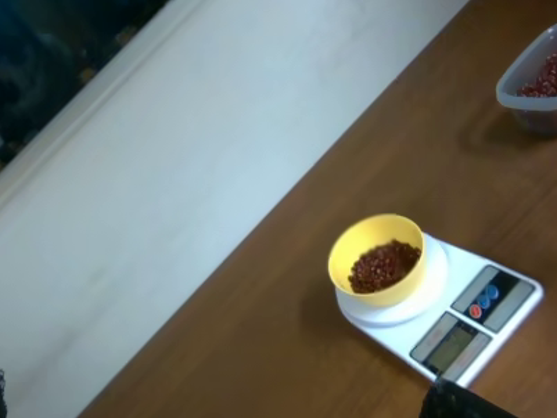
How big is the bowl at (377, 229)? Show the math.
True span: about 11.4 cm
Edge pixels: (329, 260), (424, 260)
Apparent span = 424 - 329 = 95 px
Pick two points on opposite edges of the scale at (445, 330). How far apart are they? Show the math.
True span: about 15.5 cm
Edge pixels: (395, 355), (470, 251)
Apparent span = sqrt((470 - 395)^2 + (355 - 251)^2) = 128 px
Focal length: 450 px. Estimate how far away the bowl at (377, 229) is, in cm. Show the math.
Depth = focal length * true span / apparent span = 450 * 11.4 / 95 = 54.0 cm
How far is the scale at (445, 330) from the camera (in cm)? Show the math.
Depth = focal length * true span / apparent span = 450 * 15.5 / 128 = 54.5 cm
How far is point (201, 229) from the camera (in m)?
0.827
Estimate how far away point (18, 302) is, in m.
0.727
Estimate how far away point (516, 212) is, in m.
0.560
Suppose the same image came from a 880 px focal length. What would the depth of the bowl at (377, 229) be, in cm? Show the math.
Depth = focal length * true span / apparent span = 880 * 11.4 / 95 = 105.6 cm
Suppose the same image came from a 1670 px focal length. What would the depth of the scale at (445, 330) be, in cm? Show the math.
Depth = focal length * true span / apparent span = 1670 * 15.5 / 128 = 202.2 cm
